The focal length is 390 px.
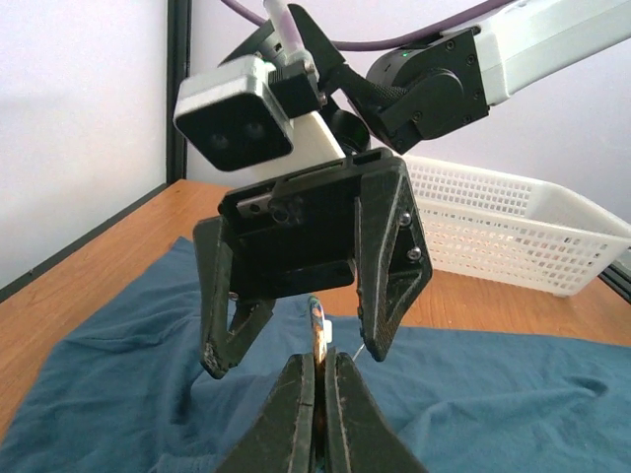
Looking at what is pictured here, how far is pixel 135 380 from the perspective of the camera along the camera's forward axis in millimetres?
280

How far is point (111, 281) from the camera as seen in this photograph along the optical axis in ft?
1.275

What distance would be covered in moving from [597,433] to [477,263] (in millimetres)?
238

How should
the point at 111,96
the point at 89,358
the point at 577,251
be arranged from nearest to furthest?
1. the point at 89,358
2. the point at 577,251
3. the point at 111,96

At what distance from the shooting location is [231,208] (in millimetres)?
214

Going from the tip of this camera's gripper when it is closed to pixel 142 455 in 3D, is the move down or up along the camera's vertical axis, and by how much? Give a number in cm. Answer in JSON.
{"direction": "down", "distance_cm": 9.7}

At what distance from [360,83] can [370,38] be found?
0.470 metres

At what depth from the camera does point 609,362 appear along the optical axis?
1.273 feet

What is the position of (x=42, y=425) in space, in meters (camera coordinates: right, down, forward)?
(-0.168, 0.117, 0.237)

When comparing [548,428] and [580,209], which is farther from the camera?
[580,209]

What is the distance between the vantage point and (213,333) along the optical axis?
0.158m

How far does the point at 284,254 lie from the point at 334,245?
0.095ft

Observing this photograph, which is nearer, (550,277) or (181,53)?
(550,277)

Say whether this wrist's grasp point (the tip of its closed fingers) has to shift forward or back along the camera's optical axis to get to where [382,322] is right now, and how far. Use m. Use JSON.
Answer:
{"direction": "forward", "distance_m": 0.048}

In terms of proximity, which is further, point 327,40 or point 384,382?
point 384,382

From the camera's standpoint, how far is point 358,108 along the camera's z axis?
26.1 cm

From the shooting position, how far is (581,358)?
0.385 metres

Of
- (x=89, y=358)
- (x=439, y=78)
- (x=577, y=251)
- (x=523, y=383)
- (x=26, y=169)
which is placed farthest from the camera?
(x=577, y=251)

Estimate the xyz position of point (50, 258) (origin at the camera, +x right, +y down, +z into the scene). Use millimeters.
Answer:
(-304, 24, 443)

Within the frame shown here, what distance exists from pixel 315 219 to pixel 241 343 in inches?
2.77

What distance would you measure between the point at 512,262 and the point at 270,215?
0.403m

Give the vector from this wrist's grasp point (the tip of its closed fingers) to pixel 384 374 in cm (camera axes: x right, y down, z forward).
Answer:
(6.0, 8.2, 23.2)

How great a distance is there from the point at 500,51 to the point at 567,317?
14.47 inches

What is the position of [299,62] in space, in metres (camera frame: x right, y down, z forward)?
(-0.005, -0.071, 0.156)

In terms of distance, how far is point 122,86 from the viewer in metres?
0.543

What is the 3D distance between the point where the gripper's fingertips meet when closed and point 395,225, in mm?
83

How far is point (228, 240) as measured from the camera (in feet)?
0.644
